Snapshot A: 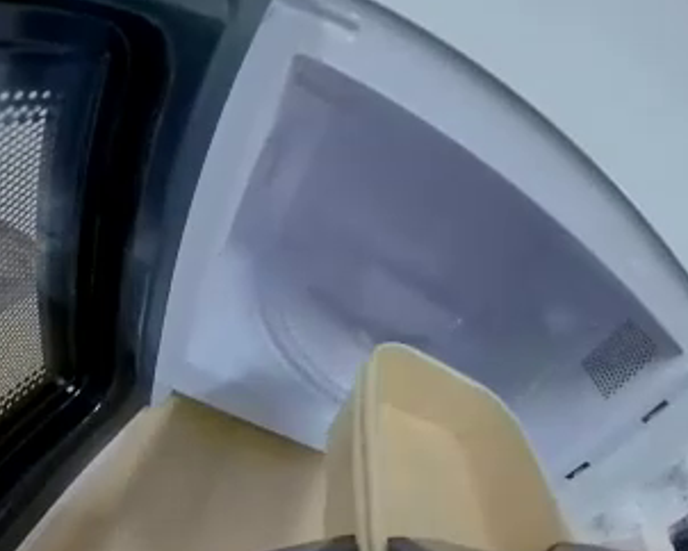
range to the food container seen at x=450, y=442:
17.5 cm.
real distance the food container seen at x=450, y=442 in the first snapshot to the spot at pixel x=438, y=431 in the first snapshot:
1.0 cm.
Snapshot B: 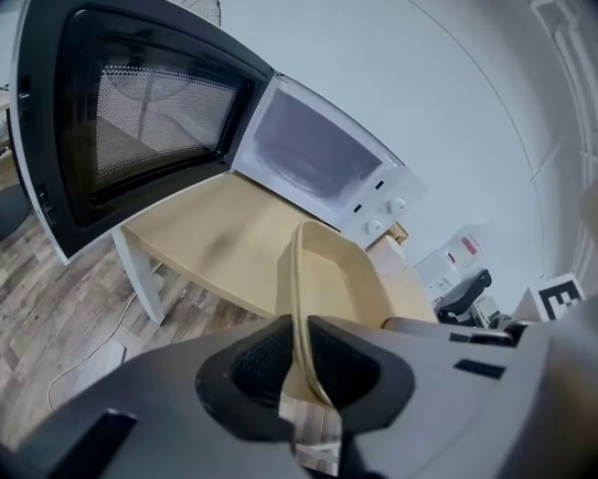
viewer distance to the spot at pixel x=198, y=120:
19.6 cm.
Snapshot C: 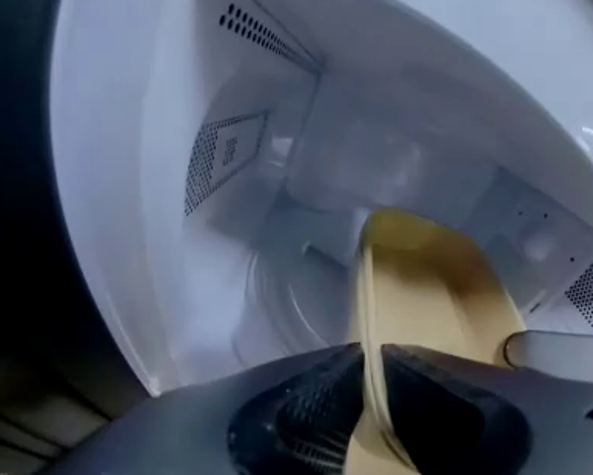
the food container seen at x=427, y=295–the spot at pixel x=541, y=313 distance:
14.2 cm.
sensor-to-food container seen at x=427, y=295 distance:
15.7 cm.
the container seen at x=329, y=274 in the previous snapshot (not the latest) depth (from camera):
18.8 cm.
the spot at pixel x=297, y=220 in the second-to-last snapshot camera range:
41.1 cm.
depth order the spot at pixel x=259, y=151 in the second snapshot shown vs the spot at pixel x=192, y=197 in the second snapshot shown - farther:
The spot at pixel x=259, y=151 in the second snapshot shown.
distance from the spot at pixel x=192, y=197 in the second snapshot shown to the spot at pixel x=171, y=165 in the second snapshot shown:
7.6 cm.
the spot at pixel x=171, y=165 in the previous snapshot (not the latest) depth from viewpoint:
20.5 cm.
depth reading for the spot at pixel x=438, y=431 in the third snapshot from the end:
17.9 cm.
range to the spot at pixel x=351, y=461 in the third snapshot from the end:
11.2 cm.
